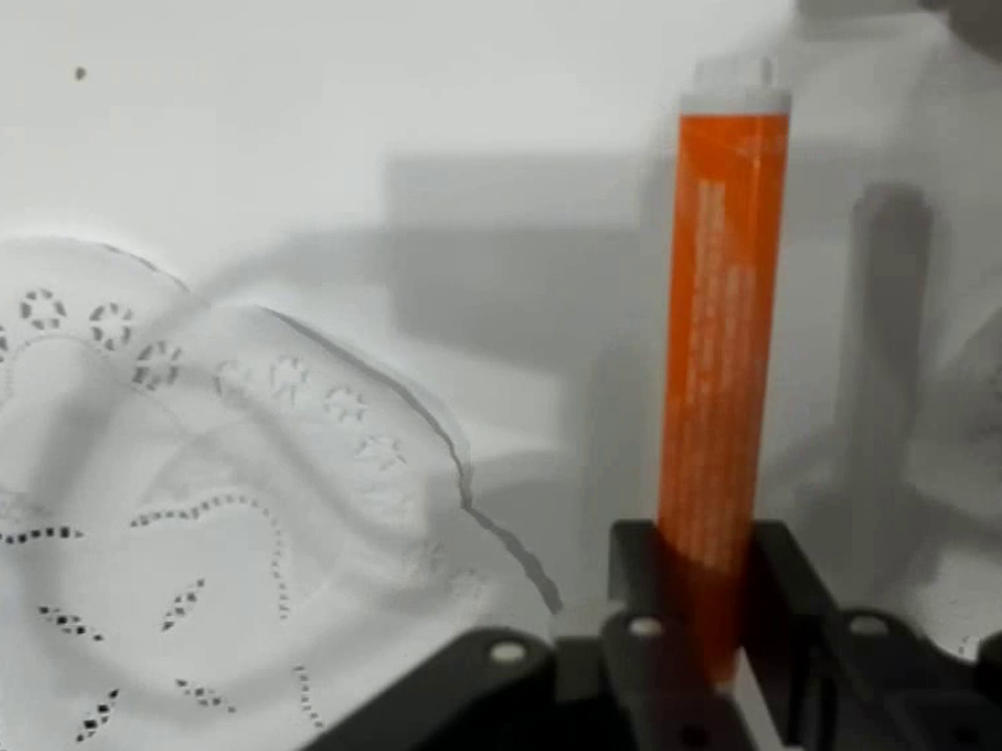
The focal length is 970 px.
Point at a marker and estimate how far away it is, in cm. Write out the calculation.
Location: (721, 358)
Opposite edges: (665, 364), (768, 372)
Span in the image = √((768 − 665)² + (372 − 364)²) = 103 px
Physical span ≈ 1.6 cm
Depth = focal length × physical span / span in the image = 970 × 1.6 / 103 = 15.1 cm
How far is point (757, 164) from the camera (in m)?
0.14
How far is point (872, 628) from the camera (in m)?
0.13
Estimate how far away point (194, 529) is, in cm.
27.4
